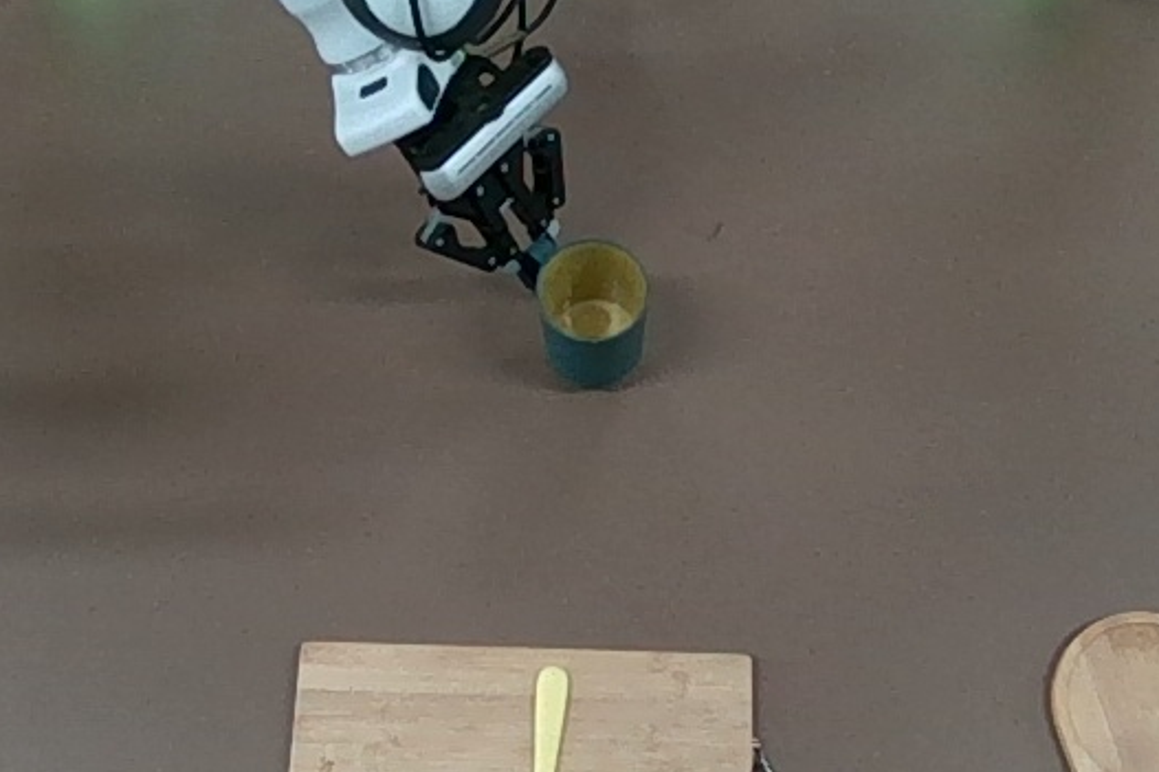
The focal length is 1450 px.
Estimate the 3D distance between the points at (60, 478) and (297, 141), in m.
0.343
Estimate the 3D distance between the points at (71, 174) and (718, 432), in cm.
58.5
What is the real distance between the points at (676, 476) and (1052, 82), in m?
0.487
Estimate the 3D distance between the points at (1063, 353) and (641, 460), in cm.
34.8
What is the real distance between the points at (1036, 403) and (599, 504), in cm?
35.3
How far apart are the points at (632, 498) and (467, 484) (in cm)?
12.8
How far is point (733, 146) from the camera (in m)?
1.223
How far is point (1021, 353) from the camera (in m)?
1.151
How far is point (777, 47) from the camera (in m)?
1.256
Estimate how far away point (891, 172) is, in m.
1.214
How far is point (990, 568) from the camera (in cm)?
108.8
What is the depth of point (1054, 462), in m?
1.117
